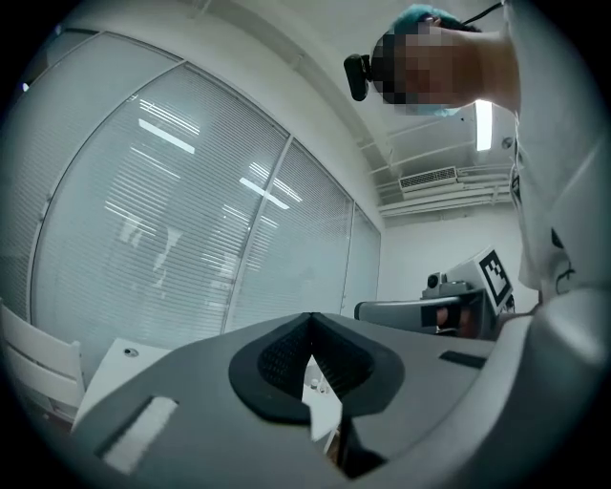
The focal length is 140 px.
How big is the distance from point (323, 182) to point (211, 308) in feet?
4.463

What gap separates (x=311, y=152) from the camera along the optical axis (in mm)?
1244

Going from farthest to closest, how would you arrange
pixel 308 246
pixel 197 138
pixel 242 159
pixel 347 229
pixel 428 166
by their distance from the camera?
pixel 428 166, pixel 347 229, pixel 308 246, pixel 242 159, pixel 197 138

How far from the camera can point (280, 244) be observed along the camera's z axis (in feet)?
3.175

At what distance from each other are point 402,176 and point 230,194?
280.0 centimetres

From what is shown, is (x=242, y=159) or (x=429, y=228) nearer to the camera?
(x=242, y=159)

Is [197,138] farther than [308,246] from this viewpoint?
No

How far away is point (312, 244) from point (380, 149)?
2035mm

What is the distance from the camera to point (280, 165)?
3.249ft

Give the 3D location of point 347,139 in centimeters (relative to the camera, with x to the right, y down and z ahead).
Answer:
(62.9, -157.7, 186.7)

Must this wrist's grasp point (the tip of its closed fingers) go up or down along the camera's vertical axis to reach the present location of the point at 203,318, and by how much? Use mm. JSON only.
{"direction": "down", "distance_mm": 333}

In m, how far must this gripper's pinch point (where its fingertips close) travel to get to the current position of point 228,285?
0.765

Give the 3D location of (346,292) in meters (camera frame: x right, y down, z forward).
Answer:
(0.425, 0.529, 1.476)

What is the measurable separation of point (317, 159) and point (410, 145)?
172.3cm

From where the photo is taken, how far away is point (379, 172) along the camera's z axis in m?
2.328

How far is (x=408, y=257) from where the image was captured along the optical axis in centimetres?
207.6

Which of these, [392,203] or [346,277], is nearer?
[346,277]

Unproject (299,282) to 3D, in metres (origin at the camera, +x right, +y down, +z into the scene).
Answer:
(-0.054, 0.289, 1.053)

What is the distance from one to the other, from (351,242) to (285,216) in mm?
931

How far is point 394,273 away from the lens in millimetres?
2106

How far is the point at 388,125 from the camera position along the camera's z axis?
61.84 inches

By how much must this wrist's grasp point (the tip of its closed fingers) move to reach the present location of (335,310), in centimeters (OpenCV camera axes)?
(27.9, 61.2, 122.3)

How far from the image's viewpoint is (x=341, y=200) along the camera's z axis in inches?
61.45

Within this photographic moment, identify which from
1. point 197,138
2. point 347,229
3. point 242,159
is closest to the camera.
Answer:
point 197,138

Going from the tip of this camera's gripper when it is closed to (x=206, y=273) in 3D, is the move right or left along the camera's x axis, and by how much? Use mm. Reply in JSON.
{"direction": "left", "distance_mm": 516}

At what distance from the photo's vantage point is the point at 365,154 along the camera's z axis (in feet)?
7.036

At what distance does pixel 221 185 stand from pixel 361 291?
1.825 m
